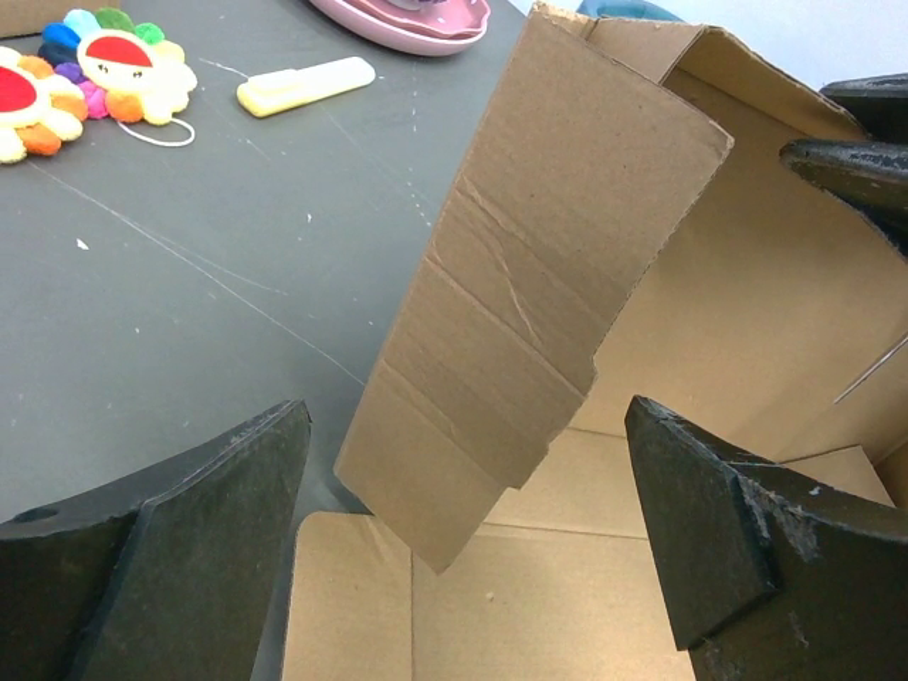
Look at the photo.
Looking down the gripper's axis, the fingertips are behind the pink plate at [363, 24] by 39.2 cm.
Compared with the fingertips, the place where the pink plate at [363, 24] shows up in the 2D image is higher.
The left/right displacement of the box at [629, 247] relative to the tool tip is 3.7 cm right.
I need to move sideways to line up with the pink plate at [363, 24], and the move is 8.2 cm left.
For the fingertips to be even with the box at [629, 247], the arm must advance 1.6 cm.
